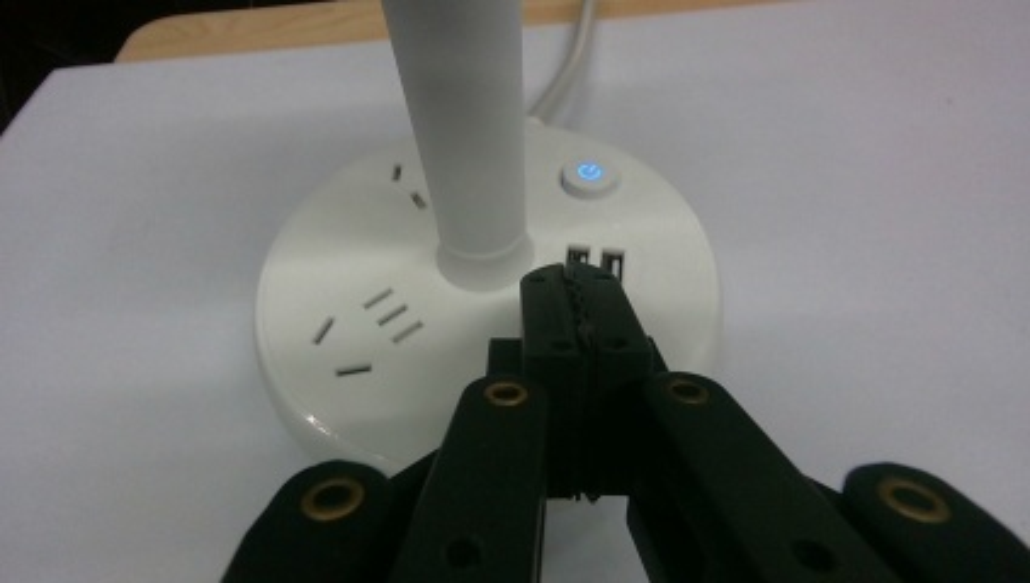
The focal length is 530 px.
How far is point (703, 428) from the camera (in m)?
0.065
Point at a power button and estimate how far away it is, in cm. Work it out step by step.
Pixel: (589, 173)
Edge pixels: (562, 177), (618, 177)
Size in the image = 618 - 562 = 56 px
True size ≈ 1.6 cm
Distance from the camera = focal length × true size / size in the image = 530 × 1.6 / 56 = 15.1 cm
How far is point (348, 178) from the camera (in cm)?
15.4
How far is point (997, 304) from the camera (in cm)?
15.6
